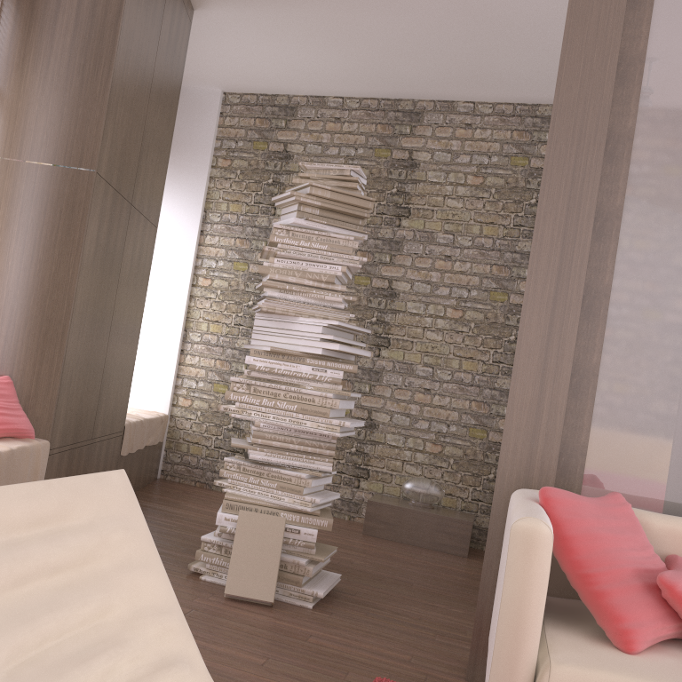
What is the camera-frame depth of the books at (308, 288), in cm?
393.9
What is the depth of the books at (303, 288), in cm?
394.3
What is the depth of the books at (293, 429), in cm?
387.9
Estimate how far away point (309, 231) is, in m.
3.942
